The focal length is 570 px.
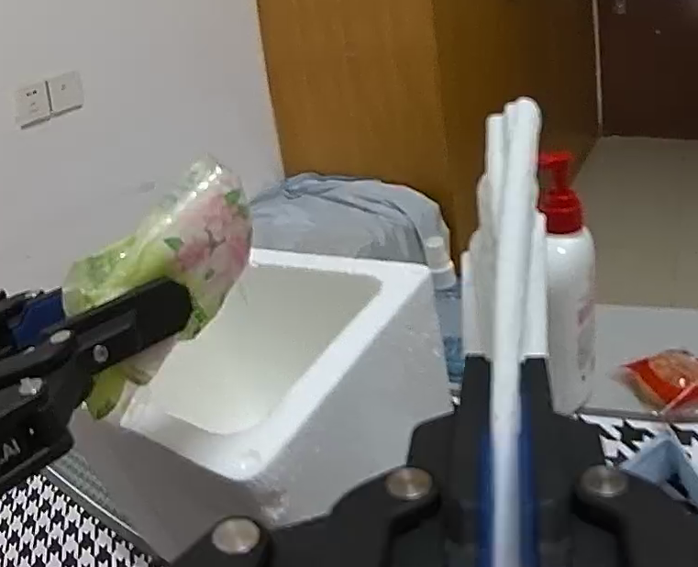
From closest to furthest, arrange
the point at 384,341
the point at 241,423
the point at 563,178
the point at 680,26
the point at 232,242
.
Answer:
the point at 232,242
the point at 384,341
the point at 563,178
the point at 241,423
the point at 680,26

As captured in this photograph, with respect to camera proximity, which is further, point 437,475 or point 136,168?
point 136,168

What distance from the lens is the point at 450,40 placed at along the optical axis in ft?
4.589

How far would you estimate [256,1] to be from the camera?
5.071ft

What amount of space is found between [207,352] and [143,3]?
3.927 ft

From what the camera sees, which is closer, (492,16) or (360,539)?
(360,539)

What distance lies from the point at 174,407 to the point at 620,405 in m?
0.327

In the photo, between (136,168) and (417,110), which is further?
(417,110)

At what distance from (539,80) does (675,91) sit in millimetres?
1633

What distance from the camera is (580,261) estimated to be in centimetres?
34.7

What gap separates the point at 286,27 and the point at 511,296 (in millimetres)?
1623

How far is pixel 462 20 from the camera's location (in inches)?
56.87

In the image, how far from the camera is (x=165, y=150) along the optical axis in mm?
1388

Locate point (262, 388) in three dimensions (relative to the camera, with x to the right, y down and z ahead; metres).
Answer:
(-0.068, 0.080, 0.426)

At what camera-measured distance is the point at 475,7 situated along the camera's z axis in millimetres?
1500

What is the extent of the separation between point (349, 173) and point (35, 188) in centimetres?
92.0

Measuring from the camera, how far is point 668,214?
2274 mm

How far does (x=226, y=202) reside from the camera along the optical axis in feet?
0.621

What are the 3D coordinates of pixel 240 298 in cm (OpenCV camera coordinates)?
(-7.8, 1.1, 39.7)

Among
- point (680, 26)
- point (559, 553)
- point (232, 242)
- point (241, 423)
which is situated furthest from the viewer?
point (680, 26)

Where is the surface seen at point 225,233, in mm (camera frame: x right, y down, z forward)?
(-43, -16, 191)

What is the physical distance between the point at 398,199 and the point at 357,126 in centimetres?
26.0

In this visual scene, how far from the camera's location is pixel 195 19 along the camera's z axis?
4.522 feet
